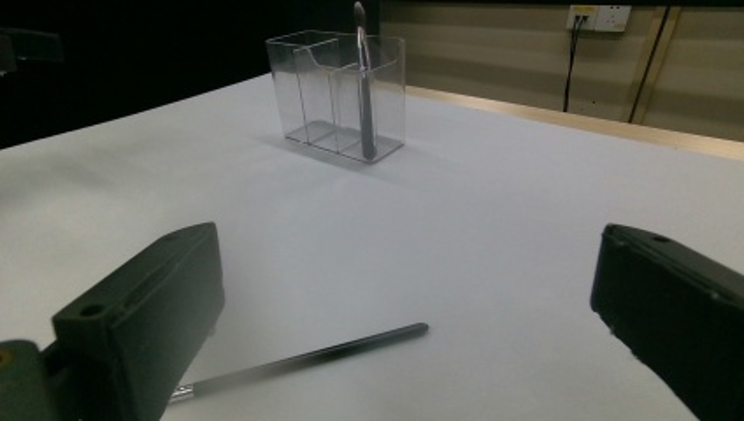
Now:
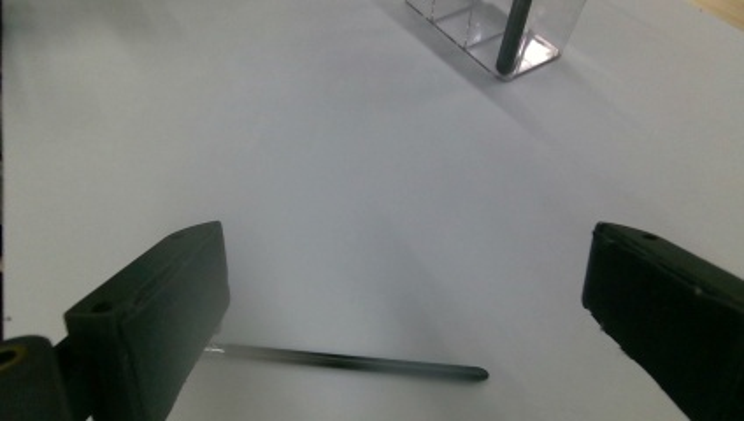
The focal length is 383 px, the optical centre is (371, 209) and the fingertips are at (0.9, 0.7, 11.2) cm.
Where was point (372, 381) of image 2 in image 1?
[346, 364]
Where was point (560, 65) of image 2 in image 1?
[406, 148]
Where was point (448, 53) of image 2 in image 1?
[327, 158]
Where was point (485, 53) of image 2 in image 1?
[353, 151]
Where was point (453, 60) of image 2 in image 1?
[332, 161]
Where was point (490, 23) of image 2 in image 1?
[351, 137]
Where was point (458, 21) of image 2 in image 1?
[328, 140]
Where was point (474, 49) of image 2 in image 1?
[345, 151]
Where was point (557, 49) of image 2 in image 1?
[400, 141]
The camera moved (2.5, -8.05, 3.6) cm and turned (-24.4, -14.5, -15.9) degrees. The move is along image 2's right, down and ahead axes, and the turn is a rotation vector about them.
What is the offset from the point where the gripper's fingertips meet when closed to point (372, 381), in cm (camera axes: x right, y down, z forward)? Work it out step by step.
In image 1: (346, 364)
Lens distortion: small
With the camera's turn undone = (346, 364) rotated by (24.4, 14.5, 15.9) degrees = (425, 196)
Disparity in y = 196 − 381 = -185 px
Pixels from centre = 196 − 209 = -13 px
Depth = (focal length × move down − pixels from centre × move ahead) / disparity = (383 × (-8.05) − (-13) × 3.6) / (-185) = (-3083.15 − (-46.8)) / (-185) = -3036.35 / (-185) = 16.4 cm
Right of the camera = (x − centre x) × depth / focal length = (372 − 371) × 16.4 / 383 = 0.0 cm
Down from the camera = (y − centre y) × depth / focal length = (381 − 209) × 16.4 / 383 = 7.4 cm
Offset = (right, down, depth) − fingertips = (0.0, 7.4, 16.4) − (0.9, 0.7, 11.2) = (-0.9, 6.7, 5.2) cm
Between the fingers? no
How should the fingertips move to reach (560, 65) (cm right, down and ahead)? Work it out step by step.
In image 1: (406, 148)
Lens distortion: small
With the camera's turn undone = (406, 148) rotated by (24.4, 14.5, 15.9) degrees = (572, -22)
Disparity in y = -22 − 65 = -87 px
Pixels from centre = -22 − 209 = -231 px
Depth = (focal length × move down − pixels from centre × move ahead) / disparity = (383 × (-8.05) − (-231) × 3.6) / (-87) = (-3083.15 − (-831.6)) / (-87) = -2251.55 / (-87) = 25.9 cm
Right of the camera ≈ 12.9 cm
Down from the camera ≈ -9.9 cm
Offset = (right, down, depth) − fingertips = (12.9, -9.9, 25.9) − (0.9, 0.7, 11.2) = (12.0, -10.6, 14.7) cm
Between the fingers? no
